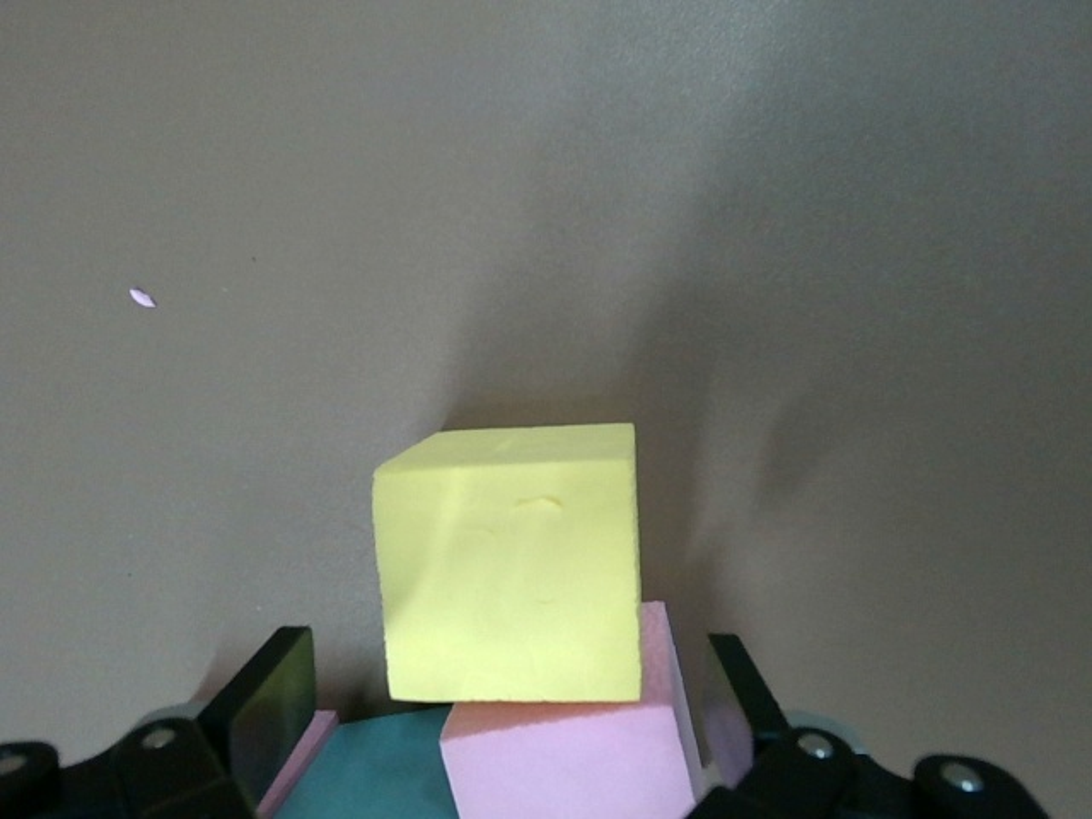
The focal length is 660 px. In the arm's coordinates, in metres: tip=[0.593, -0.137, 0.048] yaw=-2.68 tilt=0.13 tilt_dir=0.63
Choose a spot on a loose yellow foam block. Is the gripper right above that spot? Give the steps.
Loose yellow foam block: at (509, 563)
Spot straight below the gripper: (509, 666)
Error right in the picture ≈ 0.002 m
Error up in the picture ≈ 0.029 m
Picture right, in the arm's axes = (cos(yaw), sin(yaw)) = (cos(-2.68), sin(-2.68)) = (-0.895, -0.445)
Picture up, in the arm's axes = (-sin(yaw), cos(yaw)) = (0.445, -0.895)
Move = error right × picture right + error up × picture up = 0.002 × (-0.895, -0.445) + 0.029 × (0.445, -0.895) = (0.011, -0.027) m
New position = tip + move = (0.593, -0.137) + (0.011, -0.027) = (0.604, -0.164) m
Length of the move = √(0.011² + (-0.027)²) = 0.029 m
Lined up (within 0.02 m)? 0.029 ≥ 0.02, so no
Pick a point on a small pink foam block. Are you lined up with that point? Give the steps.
Small pink foam block: at (563, 760)
Spot straight below the gripper: (509, 666)
Error right in the picture ≈ 0.014 m
Error up in the picture ≈ -0.021 m
Picture right, in the arm's axes = (cos(yaw), sin(yaw)) = (cos(-2.68), sin(-2.68)) = (-0.895, -0.445)
Picture up, in the arm's axes = (-sin(yaw), cos(yaw)) = (0.445, -0.895)
Move = error right × picture right + error up × picture up = 0.014 × (-0.895, -0.445) + (-0.021) × (0.445, -0.895) = (-0.022, 0.013) m
New position = tip + move = (0.593, -0.137) + (-0.022, 0.013) = (0.571, -0.124) m
Length of the move = √((-0.022)² + 0.013²) = 0.026 m
Lined up (within 0.02 m)? 0.026 ≥ 0.02, so no
